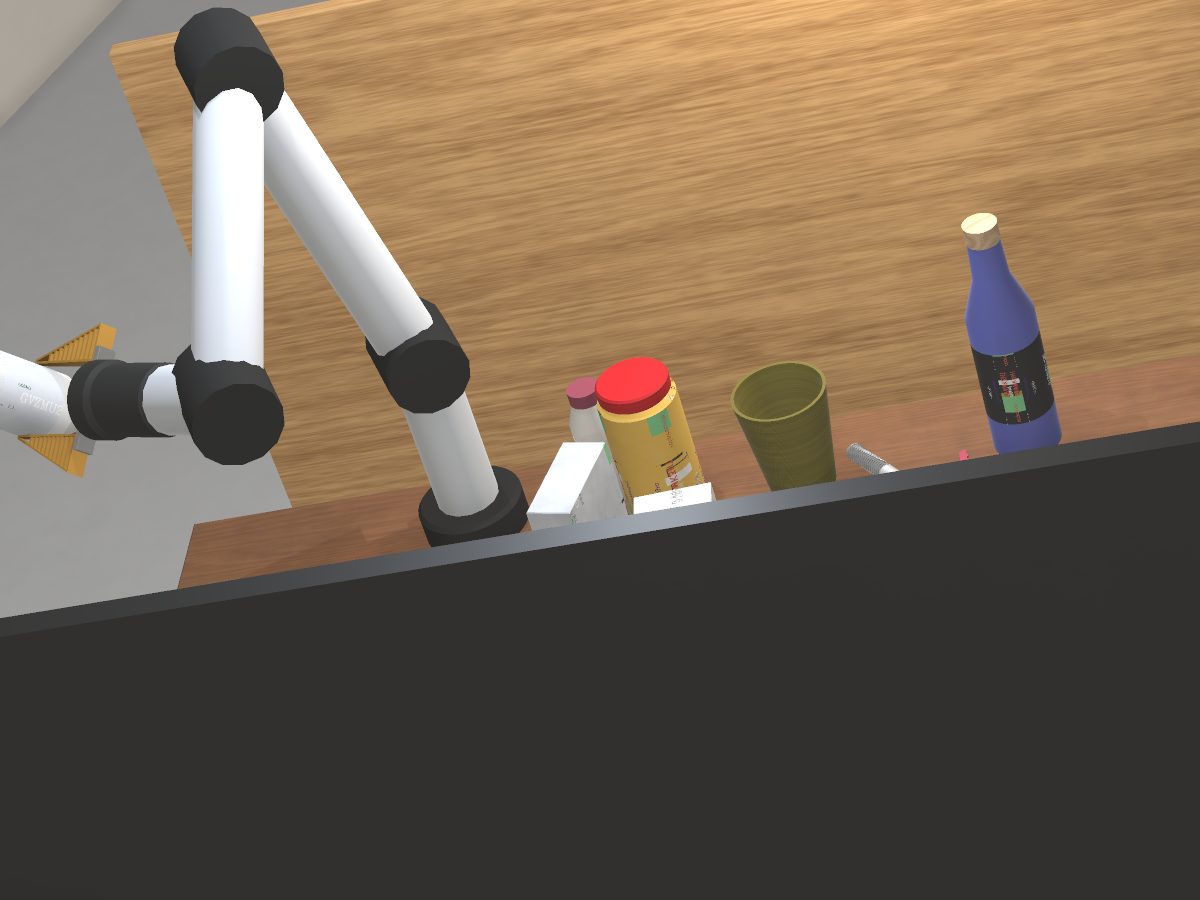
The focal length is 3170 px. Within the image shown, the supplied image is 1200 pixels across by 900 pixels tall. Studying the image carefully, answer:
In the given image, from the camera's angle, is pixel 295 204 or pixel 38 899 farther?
pixel 295 204

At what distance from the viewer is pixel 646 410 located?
8.948ft

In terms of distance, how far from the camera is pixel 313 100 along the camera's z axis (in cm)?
303.1

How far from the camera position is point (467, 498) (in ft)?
9.273

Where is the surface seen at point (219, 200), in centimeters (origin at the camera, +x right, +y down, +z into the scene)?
(-30.2, -19.8, 251.1)

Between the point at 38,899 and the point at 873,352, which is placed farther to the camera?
the point at 873,352

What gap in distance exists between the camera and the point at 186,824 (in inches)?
85.50

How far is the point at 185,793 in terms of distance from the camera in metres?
2.154

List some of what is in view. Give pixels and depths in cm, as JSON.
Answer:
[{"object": "bottle", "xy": [1007, 346], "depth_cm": 267.8}, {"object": "cup", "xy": [787, 423], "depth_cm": 271.8}]

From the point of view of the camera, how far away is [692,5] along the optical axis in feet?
9.650

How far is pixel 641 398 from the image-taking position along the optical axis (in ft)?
8.918

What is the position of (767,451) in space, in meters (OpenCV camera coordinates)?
(0.145, 0.001, 2.747)

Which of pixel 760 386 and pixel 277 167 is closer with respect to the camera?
pixel 277 167

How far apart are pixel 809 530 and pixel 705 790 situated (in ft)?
0.772

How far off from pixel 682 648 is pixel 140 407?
25.86 inches

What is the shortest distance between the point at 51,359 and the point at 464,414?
0.368 meters

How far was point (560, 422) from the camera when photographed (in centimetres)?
324.9

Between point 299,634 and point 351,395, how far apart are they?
1.201m
